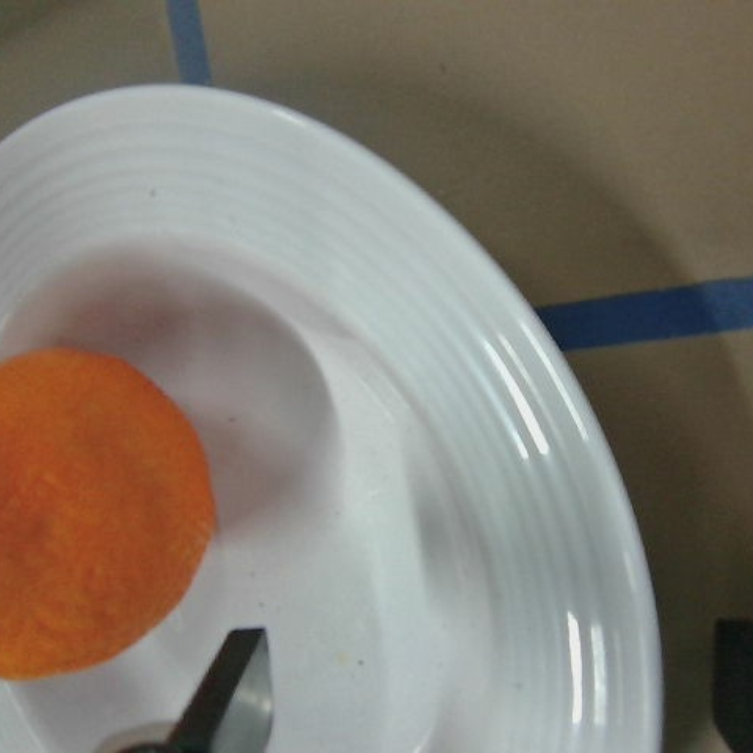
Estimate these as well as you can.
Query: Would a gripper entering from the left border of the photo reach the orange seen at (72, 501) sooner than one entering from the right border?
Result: yes
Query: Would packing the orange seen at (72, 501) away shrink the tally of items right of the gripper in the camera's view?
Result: no
